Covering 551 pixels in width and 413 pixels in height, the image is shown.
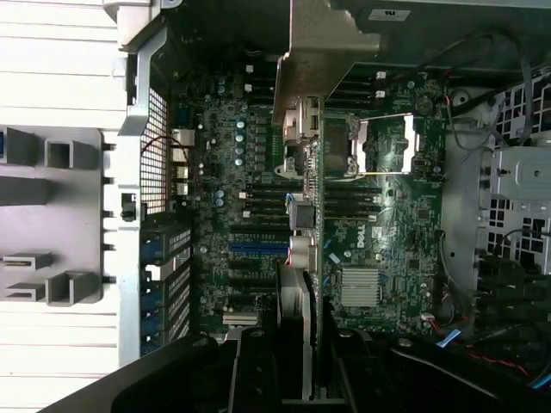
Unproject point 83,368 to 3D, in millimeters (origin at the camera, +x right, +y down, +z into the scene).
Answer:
(-234, 193, 410)

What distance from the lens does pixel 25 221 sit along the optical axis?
0.40m

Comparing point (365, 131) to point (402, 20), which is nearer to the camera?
point (402, 20)

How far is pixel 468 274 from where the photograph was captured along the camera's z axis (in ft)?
1.34

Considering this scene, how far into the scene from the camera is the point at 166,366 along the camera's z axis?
8.7 cm

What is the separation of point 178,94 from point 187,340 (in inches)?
12.27

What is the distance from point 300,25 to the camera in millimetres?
91

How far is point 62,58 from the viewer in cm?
39.1

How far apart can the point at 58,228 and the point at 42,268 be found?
5.1cm

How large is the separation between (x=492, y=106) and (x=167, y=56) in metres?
0.37

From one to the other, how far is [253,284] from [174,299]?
0.338ft

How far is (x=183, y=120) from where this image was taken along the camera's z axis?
37.2cm

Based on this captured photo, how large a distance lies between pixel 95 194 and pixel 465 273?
0.45m

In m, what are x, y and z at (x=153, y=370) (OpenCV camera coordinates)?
(-0.031, 0.040, 0.085)

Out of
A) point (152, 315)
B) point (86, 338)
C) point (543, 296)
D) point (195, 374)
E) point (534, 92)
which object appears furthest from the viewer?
point (86, 338)

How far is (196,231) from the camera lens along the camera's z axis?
38.8 cm

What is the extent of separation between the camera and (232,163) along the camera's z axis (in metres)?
0.38

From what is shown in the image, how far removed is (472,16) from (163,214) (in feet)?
1.05

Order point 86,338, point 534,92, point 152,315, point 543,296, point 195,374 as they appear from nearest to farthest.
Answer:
point 195,374, point 152,315, point 543,296, point 534,92, point 86,338

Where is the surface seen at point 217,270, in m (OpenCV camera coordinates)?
(-0.066, 0.069, 0.390)

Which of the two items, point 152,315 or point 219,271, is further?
point 219,271

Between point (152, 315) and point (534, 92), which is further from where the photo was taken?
point (534, 92)

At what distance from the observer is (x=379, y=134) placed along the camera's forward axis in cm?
38.5
